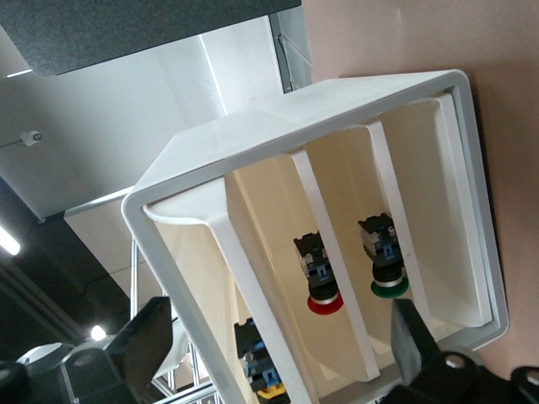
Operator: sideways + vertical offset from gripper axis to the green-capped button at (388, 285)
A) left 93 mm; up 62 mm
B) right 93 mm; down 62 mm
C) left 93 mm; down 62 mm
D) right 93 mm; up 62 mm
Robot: B
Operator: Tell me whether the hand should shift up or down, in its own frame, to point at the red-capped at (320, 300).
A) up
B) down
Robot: B
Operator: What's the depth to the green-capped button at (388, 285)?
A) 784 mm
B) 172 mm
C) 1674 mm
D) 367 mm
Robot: D
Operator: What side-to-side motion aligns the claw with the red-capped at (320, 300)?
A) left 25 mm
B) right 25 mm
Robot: B
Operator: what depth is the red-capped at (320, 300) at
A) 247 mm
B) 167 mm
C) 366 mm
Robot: C
